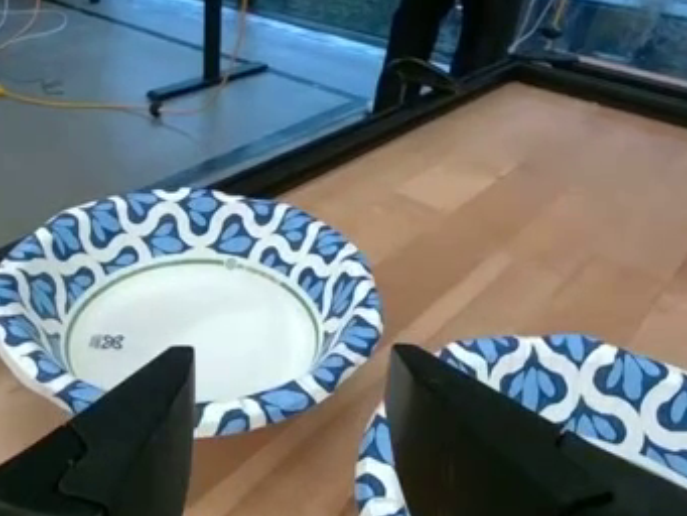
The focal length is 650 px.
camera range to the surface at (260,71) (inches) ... 125.2
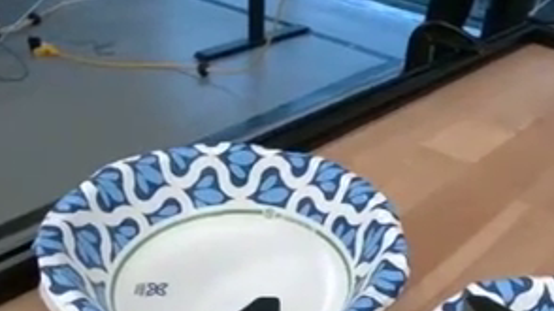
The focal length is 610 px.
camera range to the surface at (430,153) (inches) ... 18.6
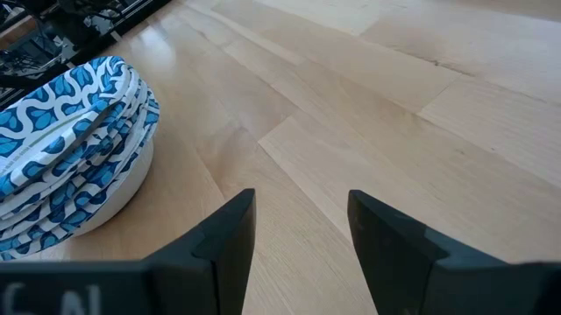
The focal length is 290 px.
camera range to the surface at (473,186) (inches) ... 6.2
